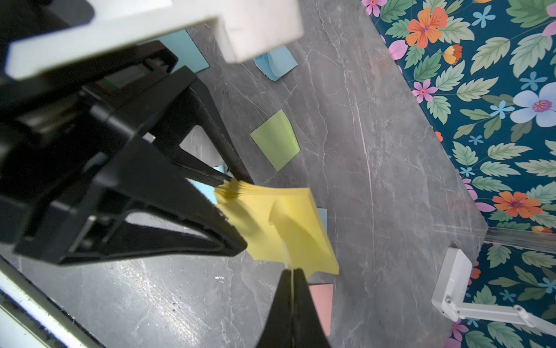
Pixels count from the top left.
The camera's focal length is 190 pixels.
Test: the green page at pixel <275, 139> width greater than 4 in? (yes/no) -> no
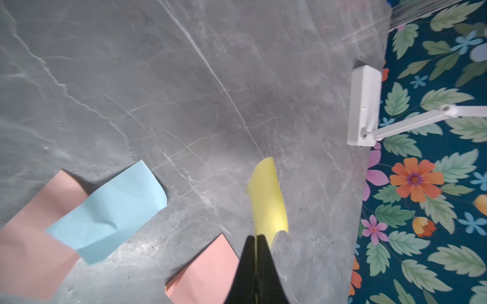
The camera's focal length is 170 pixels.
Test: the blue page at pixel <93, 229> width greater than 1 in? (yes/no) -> yes
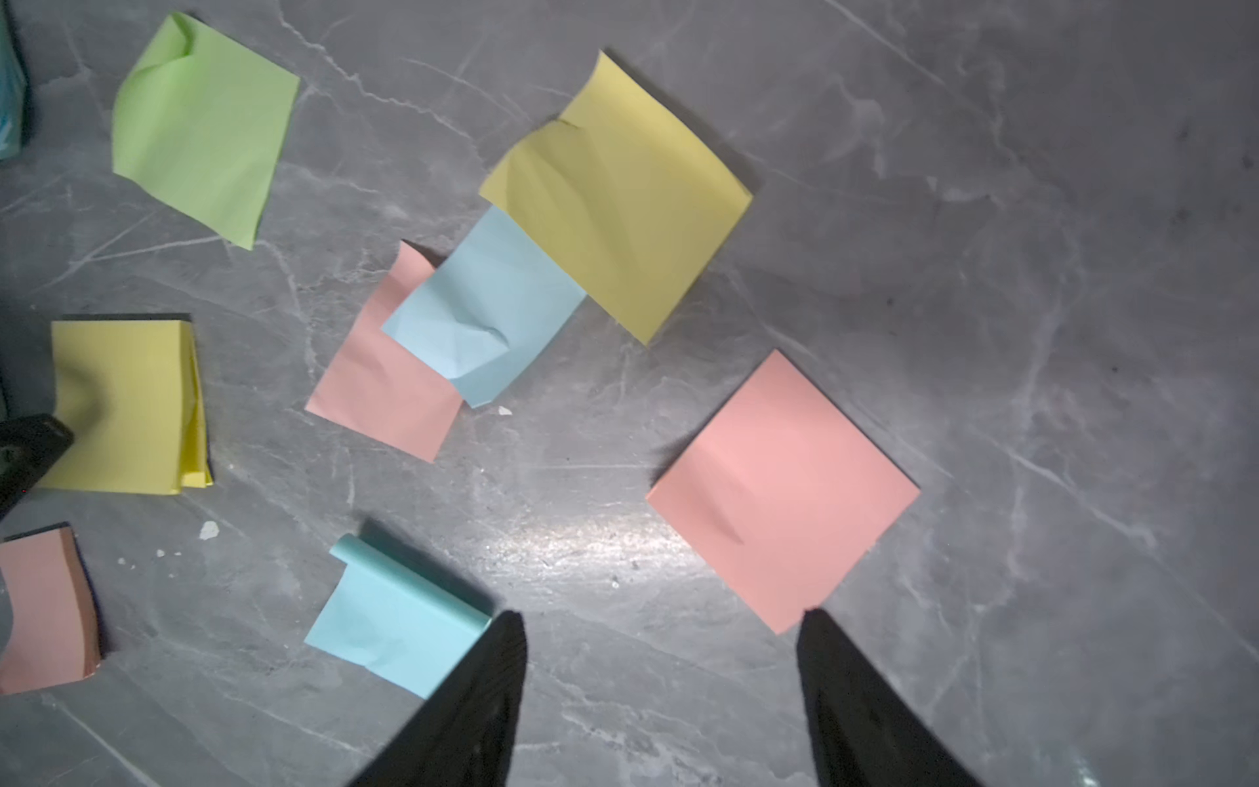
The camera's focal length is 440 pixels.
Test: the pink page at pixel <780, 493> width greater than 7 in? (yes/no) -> no
